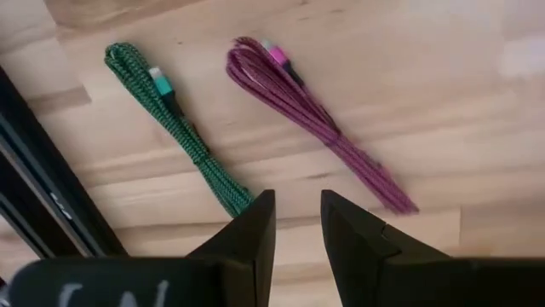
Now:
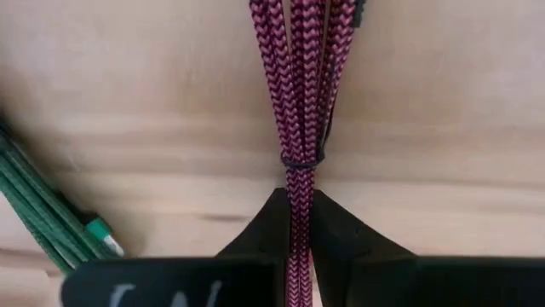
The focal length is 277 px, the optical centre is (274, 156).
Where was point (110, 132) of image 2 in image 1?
[253, 134]
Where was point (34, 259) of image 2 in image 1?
[210, 223]
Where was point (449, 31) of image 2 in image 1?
[416, 41]
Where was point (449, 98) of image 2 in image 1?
[428, 72]
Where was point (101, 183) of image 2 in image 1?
[249, 164]
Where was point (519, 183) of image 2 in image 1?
[489, 109]
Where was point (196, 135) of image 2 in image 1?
[297, 124]
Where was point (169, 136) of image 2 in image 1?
[284, 128]
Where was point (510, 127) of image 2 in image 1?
[469, 78]
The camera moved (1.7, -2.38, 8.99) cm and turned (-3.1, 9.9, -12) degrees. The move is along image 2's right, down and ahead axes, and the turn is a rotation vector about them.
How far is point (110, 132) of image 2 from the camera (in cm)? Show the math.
In image 1: (253, 134)
Lens distortion: small
Corrected for the turn = (253, 134) rotated by (3.1, -9.9, 12) degrees = (211, 109)
Shift in x = 211 - 110 = 101 px
Pixels from centre = 211 - 274 = -63 px
Depth = (focal length * move right - pixels from centre * move ahead) / shift = (277 * 1.7 - (-63) * 8.99) / 101 = (470.9 - (-566.37)) / 101 = 1037.27 / 101 = 10.3 cm
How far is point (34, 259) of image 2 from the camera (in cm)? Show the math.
In image 1: (210, 223)
Lens distortion: small
Corrected for the turn = (210, 223) rotated by (3.1, -9.9, 12) degrees = (146, 190)
Shift in x = 146 - 34 = 112 px
Pixels from centre = 146 - 274 = -128 px
Depth = (focal length * move right - pixels from centre * move ahead) / shift = (277 * 1.7 - (-128) * 8.99) / 112 = (470.9 - (-1150.72)) / 112 = 1621.62 / 112 = 14.5 cm
